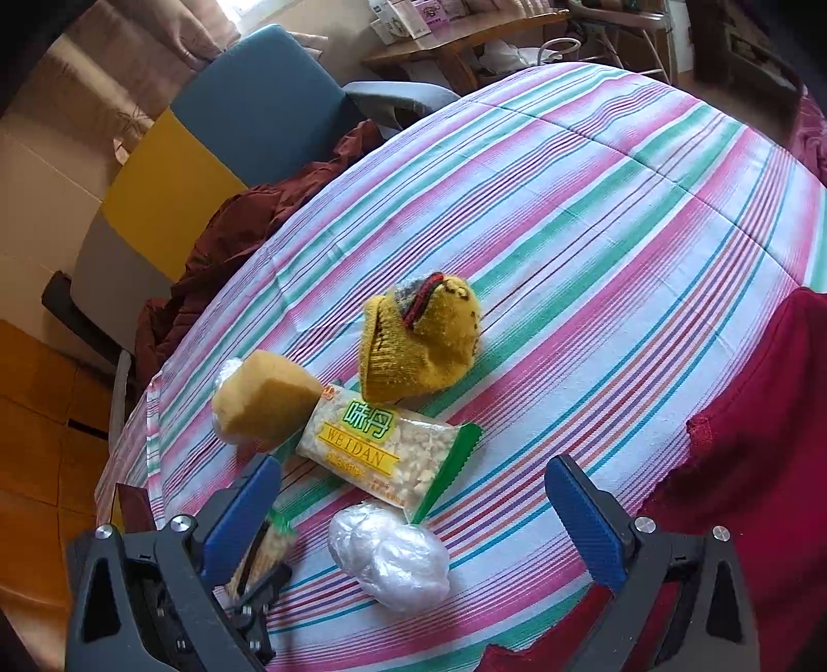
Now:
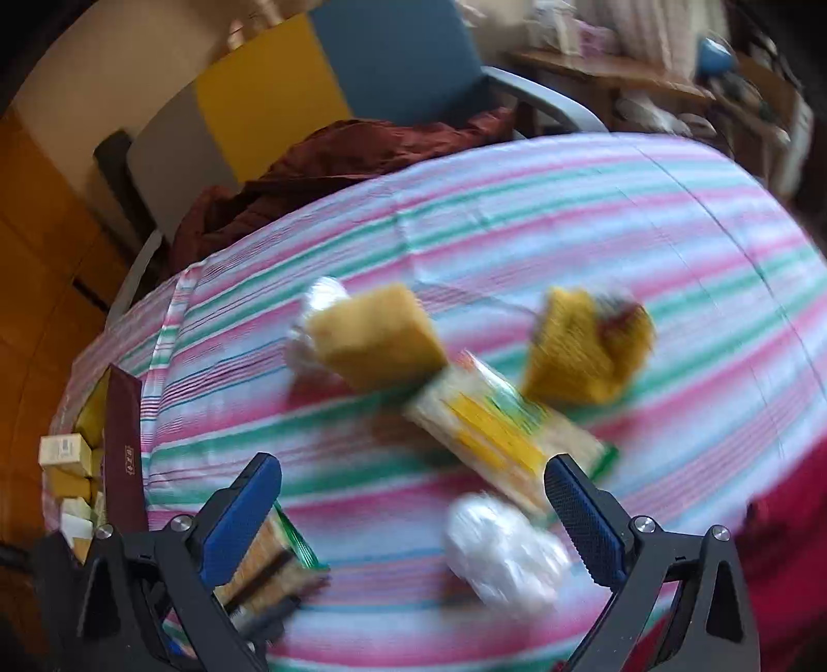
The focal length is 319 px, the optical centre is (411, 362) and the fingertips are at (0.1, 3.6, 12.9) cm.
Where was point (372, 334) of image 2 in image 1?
[244, 400]
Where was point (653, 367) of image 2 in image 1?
[510, 323]
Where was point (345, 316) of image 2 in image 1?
[227, 391]
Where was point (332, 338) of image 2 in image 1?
[226, 413]
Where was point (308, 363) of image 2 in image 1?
[229, 436]
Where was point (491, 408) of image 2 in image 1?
[347, 427]
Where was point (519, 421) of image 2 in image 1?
[369, 431]
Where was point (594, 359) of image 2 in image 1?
[408, 352]
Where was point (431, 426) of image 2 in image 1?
[314, 456]
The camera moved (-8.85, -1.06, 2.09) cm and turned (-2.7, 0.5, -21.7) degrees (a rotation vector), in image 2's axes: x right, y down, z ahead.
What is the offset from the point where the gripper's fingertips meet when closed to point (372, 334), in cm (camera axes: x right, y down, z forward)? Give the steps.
Same point in image 1: (244, 400)
Lens distortion: too large to triangulate
Depth ≈ 15.9 cm
Right of the camera = (x - centre x) * depth / focal length = (372 - 411) * 15.9 / 319 = -1.9 cm
Down from the camera = (y - centre y) * depth / focal length = (334 - 362) * 15.9 / 319 = -1.4 cm
From the fingertips = (right, down, depth) - fingertips = (-1.9, -1.4, 15.9) - (0.1, 3.6, 12.9) = (-2.0, -5.0, 3.0) cm
Between the fingers? no
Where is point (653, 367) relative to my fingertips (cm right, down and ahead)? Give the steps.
Same point in image 1: (510, 323)
Lens distortion: too large to triangulate
Depth ≈ 15.8 cm
Right of the camera ≈ 15.2 cm
Down from the camera ≈ 0.3 cm
From the fingertips = (right, down, depth) - fingertips = (15.2, 0.3, 15.8) - (0.1, 3.6, 12.9) = (15.1, -3.3, 2.9) cm
Between the fingers? no
